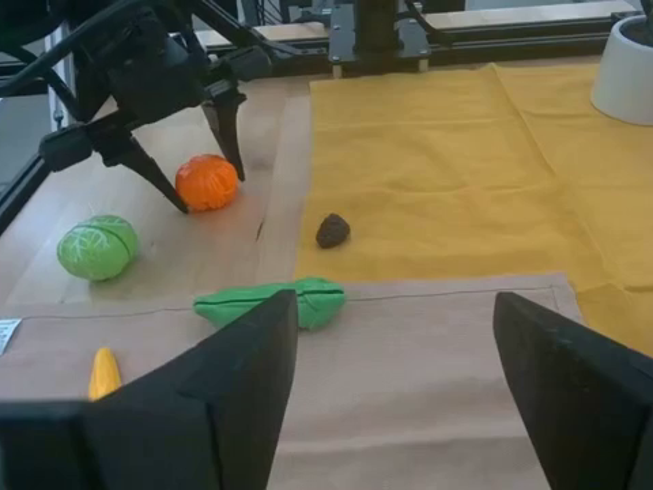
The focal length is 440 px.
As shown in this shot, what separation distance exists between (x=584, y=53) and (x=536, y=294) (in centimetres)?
42.1

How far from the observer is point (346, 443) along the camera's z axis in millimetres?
238

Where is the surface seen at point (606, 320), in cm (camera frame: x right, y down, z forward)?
(18.0, 4.9, 27.2)

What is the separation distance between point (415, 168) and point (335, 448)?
259 mm

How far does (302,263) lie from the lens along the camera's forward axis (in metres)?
0.338

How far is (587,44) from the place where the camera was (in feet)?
1.764

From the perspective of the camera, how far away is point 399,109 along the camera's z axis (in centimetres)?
48.6

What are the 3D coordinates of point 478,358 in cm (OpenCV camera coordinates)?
(9.2, 6.9, 26.4)

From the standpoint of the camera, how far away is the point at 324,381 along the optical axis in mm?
266

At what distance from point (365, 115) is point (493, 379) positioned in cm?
32.5

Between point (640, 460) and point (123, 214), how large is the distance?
41.8 centimetres

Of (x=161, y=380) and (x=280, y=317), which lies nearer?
(x=161, y=380)

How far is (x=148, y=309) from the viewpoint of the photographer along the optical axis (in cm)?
32.2

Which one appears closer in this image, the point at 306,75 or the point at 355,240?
the point at 355,240

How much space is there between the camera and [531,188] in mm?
369

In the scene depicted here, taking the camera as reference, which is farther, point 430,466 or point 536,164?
point 536,164

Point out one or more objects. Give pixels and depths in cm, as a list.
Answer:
- green cabbage [99, 249]: 32.3 cm

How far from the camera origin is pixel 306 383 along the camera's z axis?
267 mm
